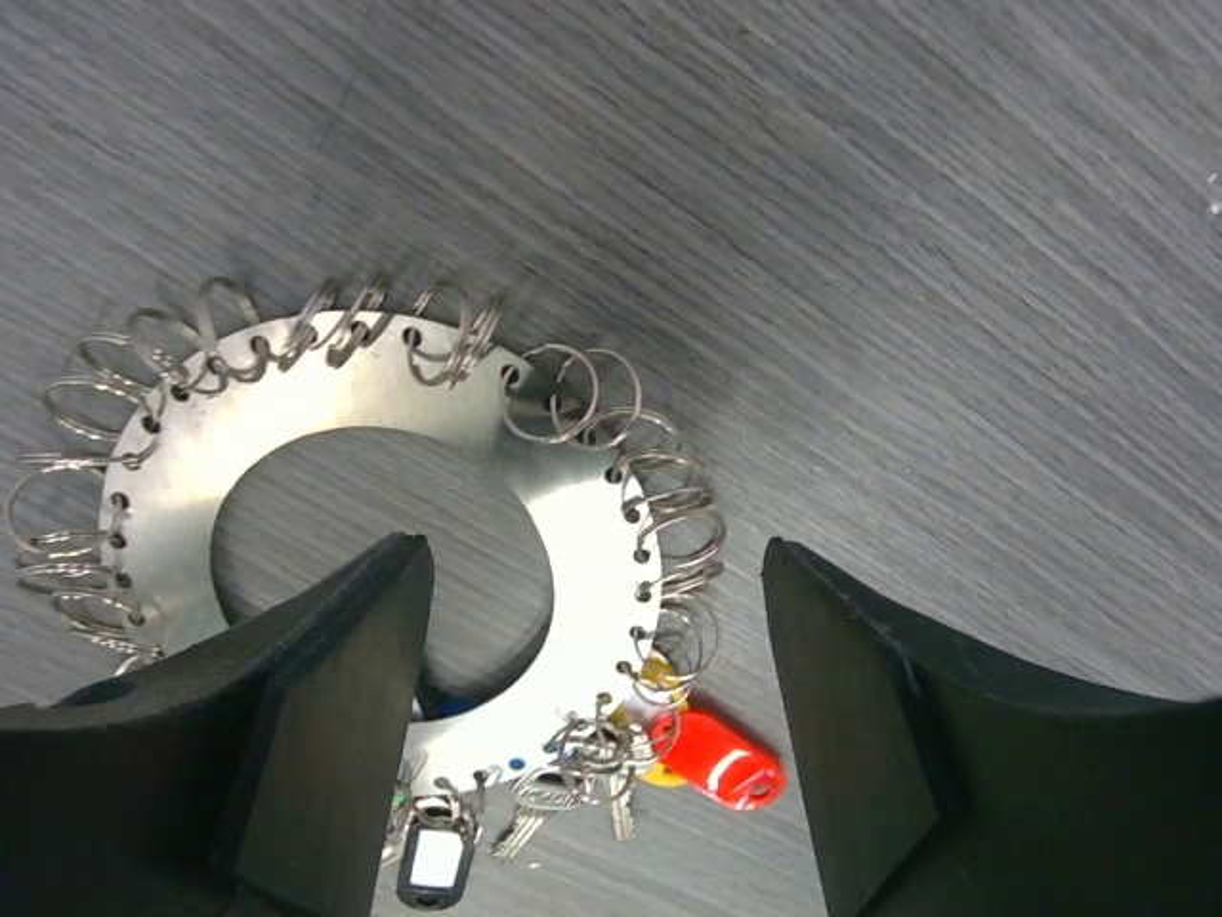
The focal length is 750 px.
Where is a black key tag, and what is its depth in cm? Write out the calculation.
Position in the image: (440, 854)
Endpoints: (401, 860), (468, 873)
Size in the image = √((468 - 401)² + (873 - 860)²) = 68 px
Physical size ≈ 2.2 cm
Depth = focal length · physical size / size in the image = 750 · 2.2 / 68 = 24.3 cm
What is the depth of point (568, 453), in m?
0.179
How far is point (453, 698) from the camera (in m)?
0.211
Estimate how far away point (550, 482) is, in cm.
18.1
